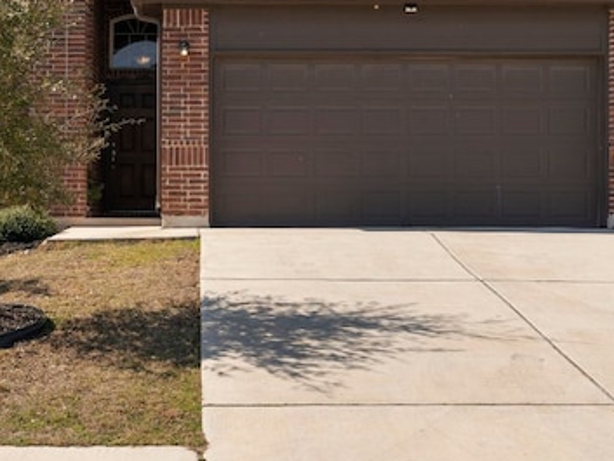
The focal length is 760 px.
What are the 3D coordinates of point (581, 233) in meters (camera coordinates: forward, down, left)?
(11.06, 0.04, -3.89)

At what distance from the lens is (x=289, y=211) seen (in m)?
11.4

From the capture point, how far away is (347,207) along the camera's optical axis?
1141 centimetres

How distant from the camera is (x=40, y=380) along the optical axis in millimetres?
5510

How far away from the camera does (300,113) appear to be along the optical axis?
36.9 ft

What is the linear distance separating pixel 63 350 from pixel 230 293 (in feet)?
6.63

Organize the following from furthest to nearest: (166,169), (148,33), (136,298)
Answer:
1. (148,33)
2. (166,169)
3. (136,298)

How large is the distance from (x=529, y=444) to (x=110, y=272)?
5.59 metres

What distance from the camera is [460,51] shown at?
11305 mm

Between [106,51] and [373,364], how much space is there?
9.46 meters

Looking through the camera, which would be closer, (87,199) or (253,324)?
(253,324)

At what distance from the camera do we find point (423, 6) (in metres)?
11.2

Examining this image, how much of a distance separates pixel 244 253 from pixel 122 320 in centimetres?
272

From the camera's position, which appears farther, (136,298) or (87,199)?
(87,199)

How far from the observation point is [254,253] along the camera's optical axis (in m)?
9.50

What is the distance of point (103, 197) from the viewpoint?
13.2 metres

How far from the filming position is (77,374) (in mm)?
5622

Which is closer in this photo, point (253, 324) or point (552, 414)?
point (552, 414)

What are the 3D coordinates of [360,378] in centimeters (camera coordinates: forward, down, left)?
(564, 107, -39)

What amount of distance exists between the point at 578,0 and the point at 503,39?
3.81 feet

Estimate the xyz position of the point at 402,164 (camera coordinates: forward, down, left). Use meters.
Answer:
(11.41, -1.00, -1.42)

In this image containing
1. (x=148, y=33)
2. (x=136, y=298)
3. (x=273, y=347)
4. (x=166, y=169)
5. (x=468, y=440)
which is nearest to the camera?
(x=468, y=440)

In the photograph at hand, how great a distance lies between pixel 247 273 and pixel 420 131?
13.8 feet
